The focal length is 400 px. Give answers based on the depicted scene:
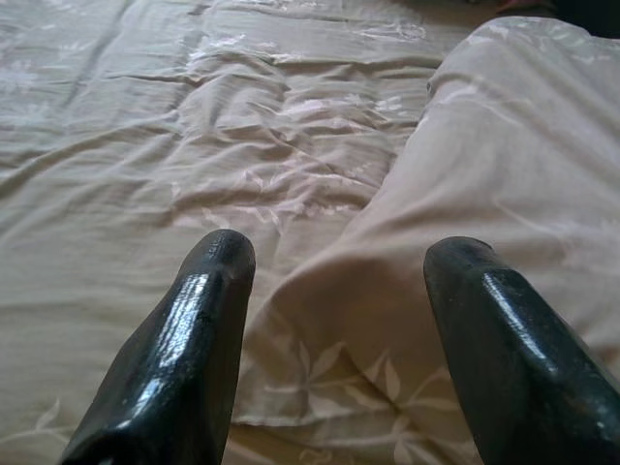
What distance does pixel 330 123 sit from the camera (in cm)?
54.5

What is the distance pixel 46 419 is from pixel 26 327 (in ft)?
0.26

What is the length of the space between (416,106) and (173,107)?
1.161 feet

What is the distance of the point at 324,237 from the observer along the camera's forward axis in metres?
0.41

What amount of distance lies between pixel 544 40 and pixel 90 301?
0.61 meters

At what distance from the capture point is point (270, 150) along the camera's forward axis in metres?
0.49

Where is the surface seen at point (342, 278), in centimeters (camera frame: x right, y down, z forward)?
(2.1, 3.2, 28.1)

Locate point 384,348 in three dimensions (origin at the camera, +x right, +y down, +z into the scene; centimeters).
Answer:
(5.1, 8.3, 28.3)

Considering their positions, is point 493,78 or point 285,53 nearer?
point 493,78

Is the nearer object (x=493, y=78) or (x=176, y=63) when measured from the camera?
(x=493, y=78)

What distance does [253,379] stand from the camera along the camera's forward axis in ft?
0.93

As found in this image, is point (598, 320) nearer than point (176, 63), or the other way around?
point (598, 320)

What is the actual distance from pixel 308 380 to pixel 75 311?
0.683 ft

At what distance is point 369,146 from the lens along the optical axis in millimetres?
522

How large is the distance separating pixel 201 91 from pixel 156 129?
0.344 feet

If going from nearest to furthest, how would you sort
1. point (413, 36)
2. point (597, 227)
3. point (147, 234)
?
point (597, 227), point (147, 234), point (413, 36)

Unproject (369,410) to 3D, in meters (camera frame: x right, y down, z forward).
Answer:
(0.041, 0.129, 0.285)

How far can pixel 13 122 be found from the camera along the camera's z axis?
1.559ft

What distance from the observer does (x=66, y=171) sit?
431mm

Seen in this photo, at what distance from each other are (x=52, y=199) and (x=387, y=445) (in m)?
0.40

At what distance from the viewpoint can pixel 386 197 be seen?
336 millimetres

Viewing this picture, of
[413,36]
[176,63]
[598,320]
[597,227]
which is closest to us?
[598,320]

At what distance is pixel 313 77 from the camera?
0.62 metres
